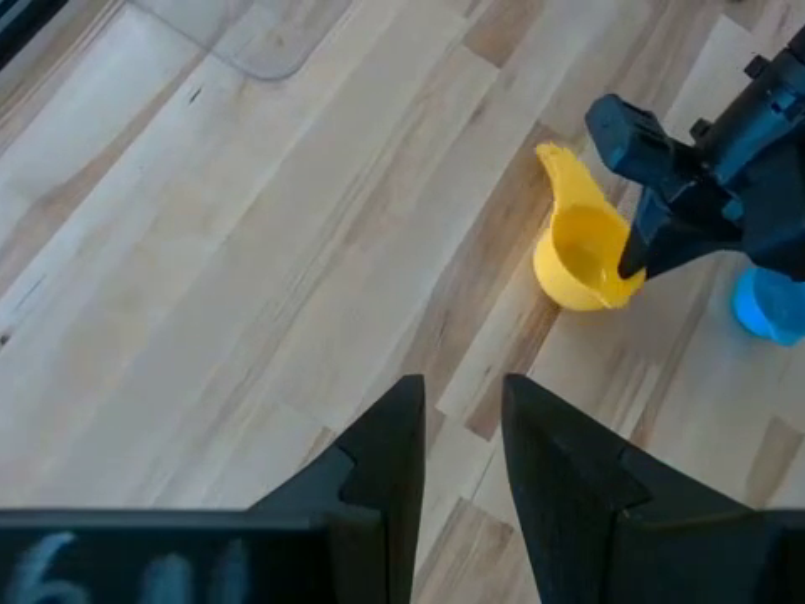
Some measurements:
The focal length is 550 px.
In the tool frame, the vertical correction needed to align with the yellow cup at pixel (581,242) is 1.2 in down.
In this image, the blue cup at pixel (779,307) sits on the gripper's right.
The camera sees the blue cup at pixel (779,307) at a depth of 16.0 in.
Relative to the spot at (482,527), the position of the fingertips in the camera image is higher.
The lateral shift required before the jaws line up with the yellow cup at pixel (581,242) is 4.0 in right.
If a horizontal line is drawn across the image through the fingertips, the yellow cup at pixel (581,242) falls above it.
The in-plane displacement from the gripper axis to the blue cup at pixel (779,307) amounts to 10.2 in right and 3.3 in down.
